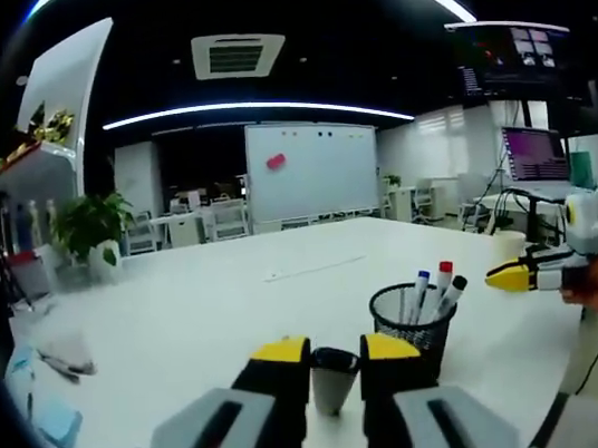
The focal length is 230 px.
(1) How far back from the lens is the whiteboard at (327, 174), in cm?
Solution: 148.3 cm
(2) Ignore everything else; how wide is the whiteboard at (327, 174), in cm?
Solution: 58.3 cm
